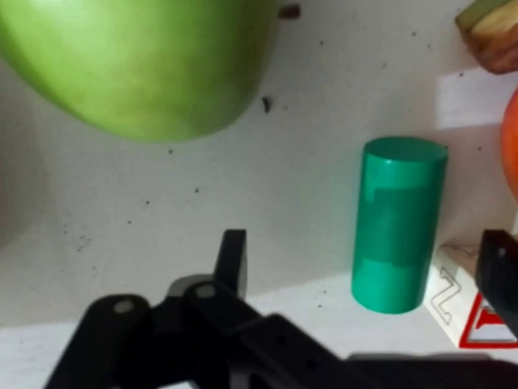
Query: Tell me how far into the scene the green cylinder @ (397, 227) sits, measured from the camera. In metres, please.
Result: 0.166 metres
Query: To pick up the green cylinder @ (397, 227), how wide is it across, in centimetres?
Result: 2.8 centimetres
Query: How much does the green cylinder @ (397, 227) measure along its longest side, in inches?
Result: 2.6 inches
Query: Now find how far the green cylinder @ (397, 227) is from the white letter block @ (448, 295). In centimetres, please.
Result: 4.9 centimetres
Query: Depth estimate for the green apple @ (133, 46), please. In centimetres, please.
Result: 10.0 centimetres
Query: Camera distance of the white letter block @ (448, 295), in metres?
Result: 0.194 metres
